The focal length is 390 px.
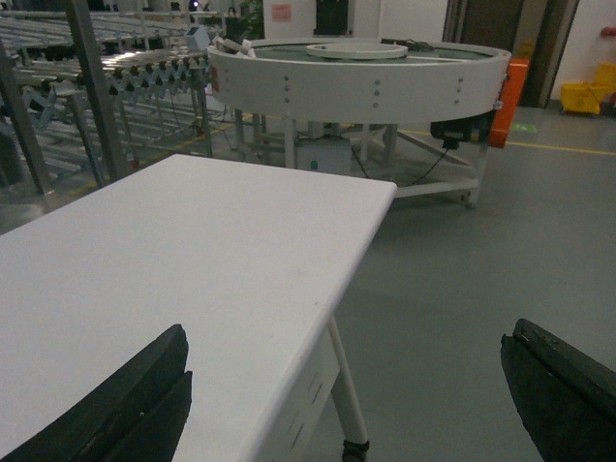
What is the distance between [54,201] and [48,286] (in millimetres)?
1084

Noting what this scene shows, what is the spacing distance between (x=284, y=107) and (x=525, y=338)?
5.760 feet

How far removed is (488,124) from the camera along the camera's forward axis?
1.995 metres

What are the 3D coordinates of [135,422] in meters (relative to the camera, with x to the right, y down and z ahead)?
(-0.034, 0.038, 0.076)

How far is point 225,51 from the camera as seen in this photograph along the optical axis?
6.792ft

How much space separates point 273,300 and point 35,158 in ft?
4.248

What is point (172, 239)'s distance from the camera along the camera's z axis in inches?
21.95

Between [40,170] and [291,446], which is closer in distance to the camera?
[291,446]

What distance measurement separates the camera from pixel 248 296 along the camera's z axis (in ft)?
1.446

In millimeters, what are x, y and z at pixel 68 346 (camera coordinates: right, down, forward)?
(-232, 112, 379)

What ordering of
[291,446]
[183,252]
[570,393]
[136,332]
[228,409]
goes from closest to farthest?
[570,393] < [228,409] < [136,332] < [183,252] < [291,446]

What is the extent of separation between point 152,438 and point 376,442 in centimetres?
117.0

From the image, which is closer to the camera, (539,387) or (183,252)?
(539,387)

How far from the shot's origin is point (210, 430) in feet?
0.973

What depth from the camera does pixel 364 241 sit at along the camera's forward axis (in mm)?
549

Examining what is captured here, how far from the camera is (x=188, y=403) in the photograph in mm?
103

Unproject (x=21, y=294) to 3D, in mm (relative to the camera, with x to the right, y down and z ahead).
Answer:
(-328, 73, 451)

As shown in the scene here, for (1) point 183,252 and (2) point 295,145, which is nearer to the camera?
(1) point 183,252

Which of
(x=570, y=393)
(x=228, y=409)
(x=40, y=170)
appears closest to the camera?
(x=570, y=393)

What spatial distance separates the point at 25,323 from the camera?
407 millimetres

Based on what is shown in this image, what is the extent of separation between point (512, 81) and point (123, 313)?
6.994ft

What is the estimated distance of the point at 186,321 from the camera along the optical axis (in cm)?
40.9

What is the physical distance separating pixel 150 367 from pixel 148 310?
0.375m
